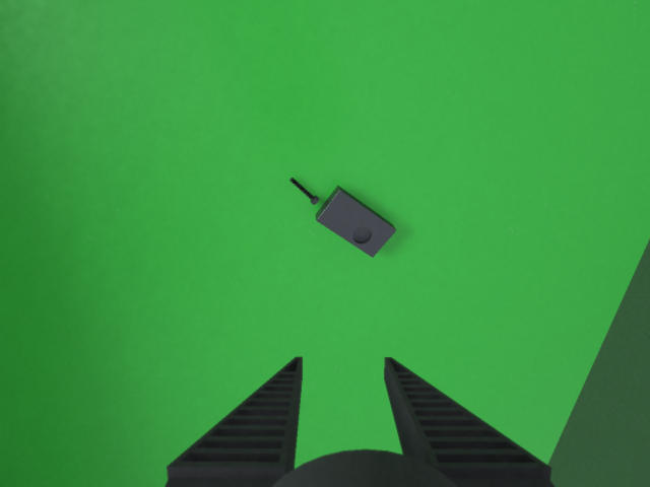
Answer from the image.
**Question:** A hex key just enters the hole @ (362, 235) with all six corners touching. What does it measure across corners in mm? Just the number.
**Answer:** 24

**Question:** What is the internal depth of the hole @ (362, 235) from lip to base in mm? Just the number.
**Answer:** 7

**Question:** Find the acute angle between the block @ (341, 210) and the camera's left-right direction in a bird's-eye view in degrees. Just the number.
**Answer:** 37

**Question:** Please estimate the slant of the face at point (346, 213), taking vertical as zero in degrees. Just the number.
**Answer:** 90

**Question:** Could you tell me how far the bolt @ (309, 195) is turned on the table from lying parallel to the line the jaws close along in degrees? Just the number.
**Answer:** 44

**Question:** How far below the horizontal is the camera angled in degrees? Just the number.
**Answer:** 64

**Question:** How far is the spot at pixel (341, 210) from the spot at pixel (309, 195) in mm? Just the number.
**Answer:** 44

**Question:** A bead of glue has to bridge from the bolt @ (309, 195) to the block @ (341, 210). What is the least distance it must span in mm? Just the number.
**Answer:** 10

